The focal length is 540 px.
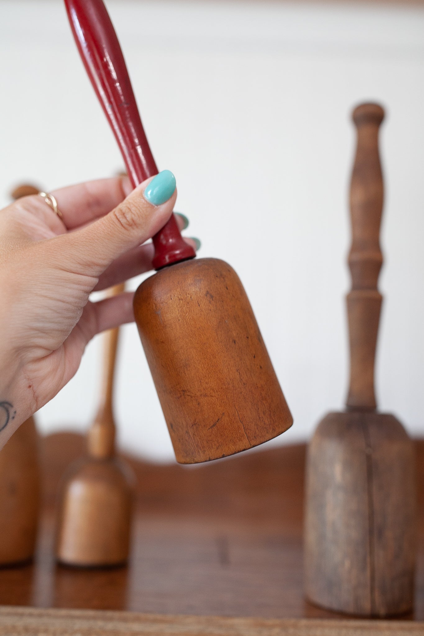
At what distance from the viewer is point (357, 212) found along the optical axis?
0.54 meters

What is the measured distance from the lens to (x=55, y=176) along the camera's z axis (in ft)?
3.28

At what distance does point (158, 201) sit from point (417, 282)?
718mm

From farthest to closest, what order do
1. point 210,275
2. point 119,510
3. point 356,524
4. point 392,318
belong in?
point 392,318 > point 119,510 > point 356,524 > point 210,275

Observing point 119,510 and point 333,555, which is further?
point 119,510

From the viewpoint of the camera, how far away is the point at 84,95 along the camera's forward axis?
1021 mm

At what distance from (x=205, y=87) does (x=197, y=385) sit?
82 cm

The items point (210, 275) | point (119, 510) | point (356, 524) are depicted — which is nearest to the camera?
point (210, 275)

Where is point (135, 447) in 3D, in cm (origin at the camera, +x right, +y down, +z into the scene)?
(-13, 22, 91)

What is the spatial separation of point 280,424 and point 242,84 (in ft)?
2.72

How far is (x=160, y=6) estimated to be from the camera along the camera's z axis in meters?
1.01

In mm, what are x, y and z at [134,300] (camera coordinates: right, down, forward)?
(-56, -12, 388)

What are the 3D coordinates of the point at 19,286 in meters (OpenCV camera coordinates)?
(-0.13, -0.02, 0.36)

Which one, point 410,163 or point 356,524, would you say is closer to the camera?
point 356,524

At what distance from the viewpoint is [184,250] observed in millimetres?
391

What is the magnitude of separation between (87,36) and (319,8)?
2.58 feet

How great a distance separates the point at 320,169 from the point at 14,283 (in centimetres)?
74

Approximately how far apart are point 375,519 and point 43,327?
1.06 feet

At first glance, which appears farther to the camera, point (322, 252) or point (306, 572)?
point (322, 252)

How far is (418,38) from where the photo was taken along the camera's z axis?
3.25 feet

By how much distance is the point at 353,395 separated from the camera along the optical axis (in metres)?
0.52

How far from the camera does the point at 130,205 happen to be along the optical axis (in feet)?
1.18

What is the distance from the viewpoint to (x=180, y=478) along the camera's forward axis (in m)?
0.84
